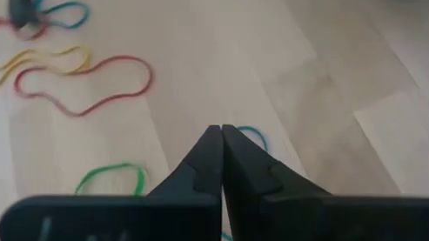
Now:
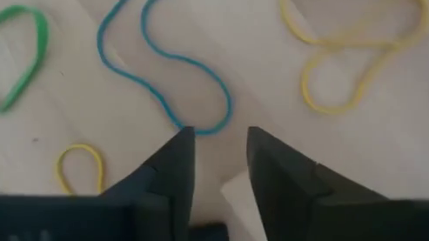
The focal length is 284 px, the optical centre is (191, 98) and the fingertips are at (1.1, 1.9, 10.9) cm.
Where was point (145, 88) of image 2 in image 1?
out of view
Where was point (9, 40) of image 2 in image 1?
[114, 182]
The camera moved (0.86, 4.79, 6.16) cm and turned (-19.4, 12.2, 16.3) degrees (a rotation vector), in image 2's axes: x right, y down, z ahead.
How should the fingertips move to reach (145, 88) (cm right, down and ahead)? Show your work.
In image 1: out of view, so can't triangulate
Depth by eye ≈ 15.7 cm
Right of the camera = (x - centre x) * depth / focal length = (145 - 191) * 15.7 / 284 = -2.5 cm
Down from the camera = (y - centre y) * depth / focal length = (88 - 98) * 15.7 / 284 = -0.6 cm
Offset = (right, down, depth) - fingertips = (-2.5, -0.6, 15.7) - (1.1, 1.9, 10.9) = (-3.6, -2.5, 4.8) cm
Between the fingers? no
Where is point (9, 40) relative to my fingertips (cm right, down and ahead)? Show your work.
In image 1: (114, 182)
Lens distortion: small
Without the rotation = (114, 182) rotated by (19.4, -12.2, -16.3) degrees = (65, 114)
Shift in y = 114 - 40 = 74 px
Pixels from centre = 114 - 98 = 16 px
Depth = (focal length * move down - pixels from centre * move ahead) / shift = (284 * 4.79 - 16 * 6.16) / 74 = (1360.36 - 98.56) / 74 = 1261.8 / 74 = 17.1 cm
Right of the camera = (x - centre x) * depth / focal length = (9 - 191) * 17.1 / 284 = -11.0 cm
Down from the camera = (y - centre y) * depth / focal length = (40 - 98) * 17.1 / 284 = -3.5 cm
Offset = (right, down, depth) - fingertips = (-11.0, -3.5, 17.1) - (1.1, 1.9, 10.9) = (-12.1, -5.4, 6.2) cm
Between the fingers? no
